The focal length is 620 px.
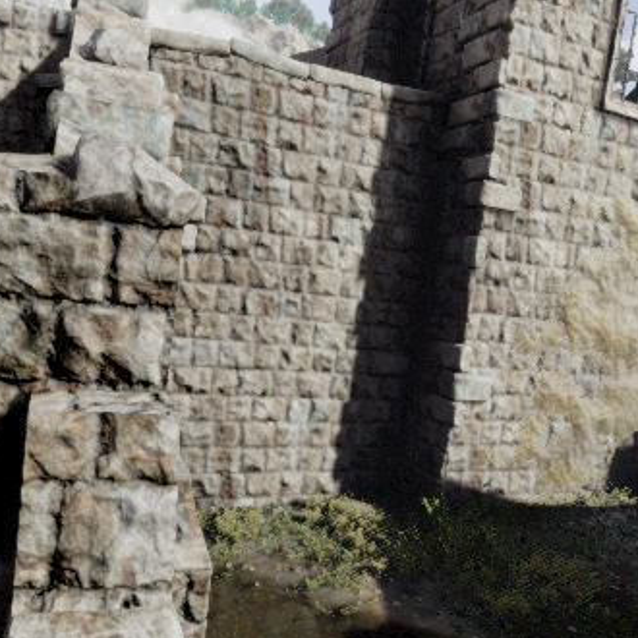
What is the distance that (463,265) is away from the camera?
967 centimetres

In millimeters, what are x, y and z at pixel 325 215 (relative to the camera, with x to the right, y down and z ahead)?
(74, -1581, 9737)

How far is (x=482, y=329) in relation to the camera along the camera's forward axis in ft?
31.8

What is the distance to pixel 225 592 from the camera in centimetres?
761

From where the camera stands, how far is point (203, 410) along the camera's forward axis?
915 cm

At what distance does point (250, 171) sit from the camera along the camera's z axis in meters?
9.12

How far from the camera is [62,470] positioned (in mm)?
2971

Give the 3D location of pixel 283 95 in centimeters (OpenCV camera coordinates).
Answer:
(-55, -324, 923)

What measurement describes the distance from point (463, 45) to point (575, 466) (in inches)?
283

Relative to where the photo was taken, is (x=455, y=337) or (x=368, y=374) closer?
(x=455, y=337)

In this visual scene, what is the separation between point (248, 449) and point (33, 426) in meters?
6.76

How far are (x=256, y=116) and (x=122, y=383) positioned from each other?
6.42 m

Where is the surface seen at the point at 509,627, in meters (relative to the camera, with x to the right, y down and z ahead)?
(2.28, 3.74, 7.49)

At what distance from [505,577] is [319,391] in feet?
12.3

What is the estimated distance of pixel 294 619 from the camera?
7.26m

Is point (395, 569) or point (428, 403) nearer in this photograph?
point (395, 569)

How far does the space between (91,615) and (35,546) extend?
437mm

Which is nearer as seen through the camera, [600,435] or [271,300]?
[271,300]

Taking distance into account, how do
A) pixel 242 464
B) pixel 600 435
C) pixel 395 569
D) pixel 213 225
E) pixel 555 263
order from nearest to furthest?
pixel 395 569 < pixel 213 225 < pixel 242 464 < pixel 555 263 < pixel 600 435

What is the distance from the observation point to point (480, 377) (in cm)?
969

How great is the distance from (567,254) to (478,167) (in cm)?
213

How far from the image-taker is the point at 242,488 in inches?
377

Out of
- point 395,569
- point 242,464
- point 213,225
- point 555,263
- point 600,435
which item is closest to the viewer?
point 395,569
